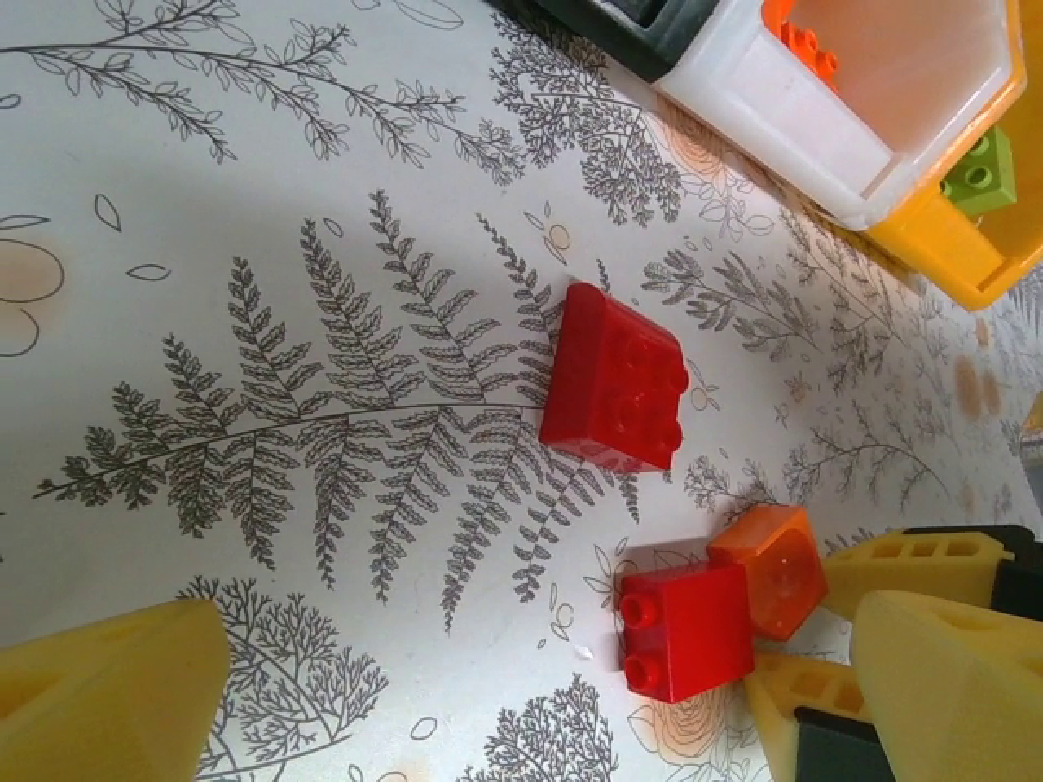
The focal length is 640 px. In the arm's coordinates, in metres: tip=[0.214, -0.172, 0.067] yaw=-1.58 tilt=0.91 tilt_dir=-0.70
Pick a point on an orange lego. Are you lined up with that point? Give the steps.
Orange lego: pixel (770, 567)
Where the gripper would land if lowered straight down: (376, 595)
Gap right in the picture: about 0.122 m
Gap up in the picture: about 0.000 m
Picture right, in the arm's axes = (cos(yaw), sin(yaw)) = (cos(-1.58), sin(-1.58)) = (-0.009, -1.000)
Picture up, in the arm's axes = (-sin(yaw), cos(yaw)) = (1.000, -0.009)
Move = gap right * picture right + gap up * picture up = 0.122 * (-0.009, -1.000) + 0.000 * (1.000, -0.009) = (-0.001, -0.122) m
Goal = tip + move = (0.214, -0.172) + (-0.001, -0.122) = (0.213, -0.294) m
Distance to move = sqrt((-0.001)^2 + (-0.122)^2) = 0.122 m
Lined up (within 0.02 m)? 0.122 >= 0.02, so no
